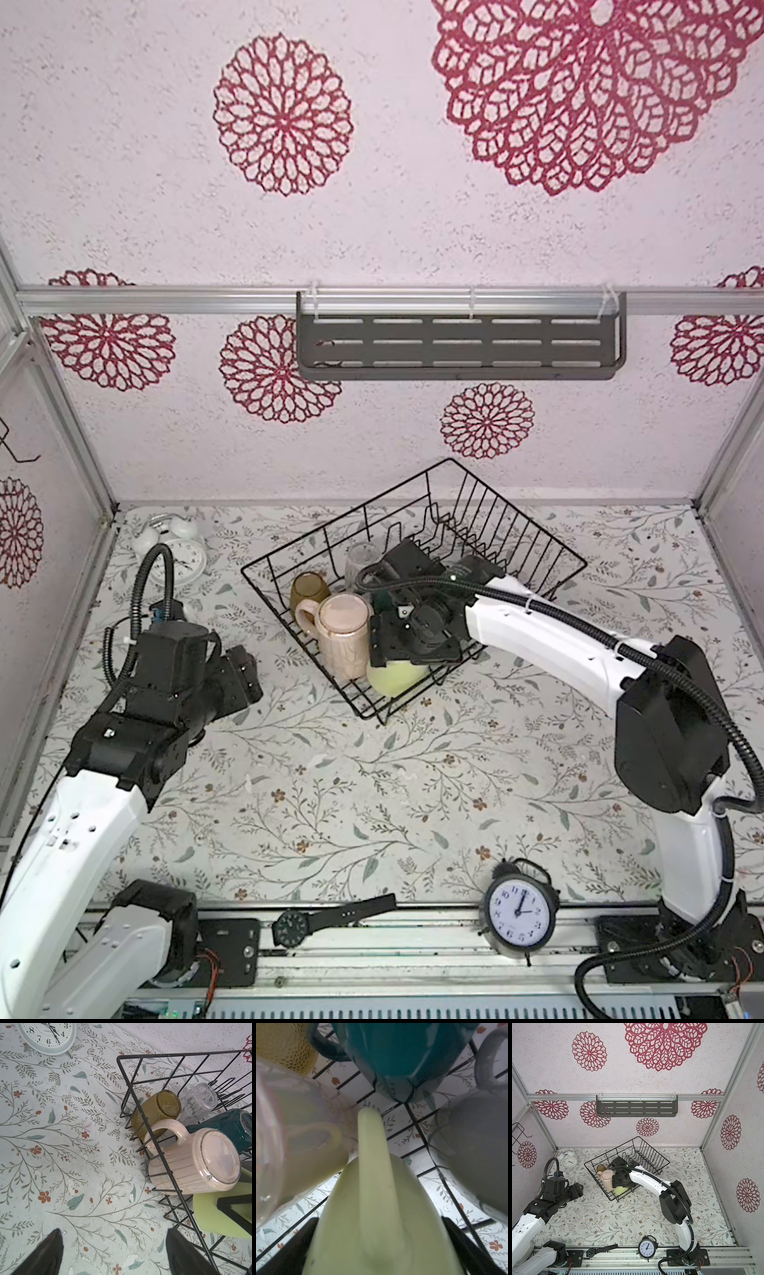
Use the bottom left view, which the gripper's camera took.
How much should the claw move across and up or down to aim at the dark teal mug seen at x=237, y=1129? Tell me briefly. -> Jog 0.194 metres to the right and 0.012 metres up.
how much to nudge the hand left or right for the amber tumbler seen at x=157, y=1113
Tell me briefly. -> About 0.061 metres to the right.
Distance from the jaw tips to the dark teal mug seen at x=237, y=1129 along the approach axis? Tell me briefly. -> Still 0.166 metres.
